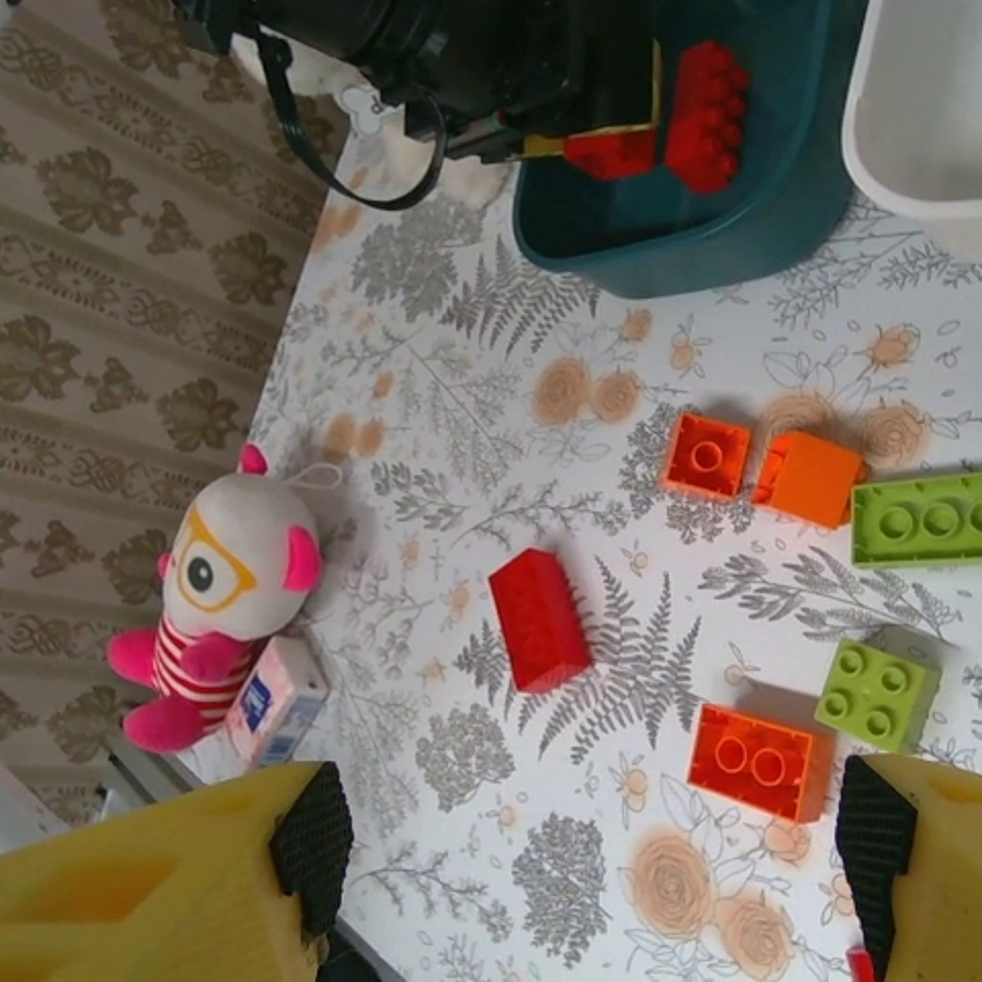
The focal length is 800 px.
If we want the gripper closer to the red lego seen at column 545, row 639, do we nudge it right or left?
Left.
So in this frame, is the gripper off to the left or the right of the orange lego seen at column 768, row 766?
Left.
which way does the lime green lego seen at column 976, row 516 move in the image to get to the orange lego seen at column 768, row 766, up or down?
Down.
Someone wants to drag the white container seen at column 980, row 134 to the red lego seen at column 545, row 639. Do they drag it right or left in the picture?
Left.
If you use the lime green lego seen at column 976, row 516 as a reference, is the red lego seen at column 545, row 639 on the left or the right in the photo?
Left.
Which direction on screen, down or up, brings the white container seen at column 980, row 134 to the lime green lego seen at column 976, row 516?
Down.
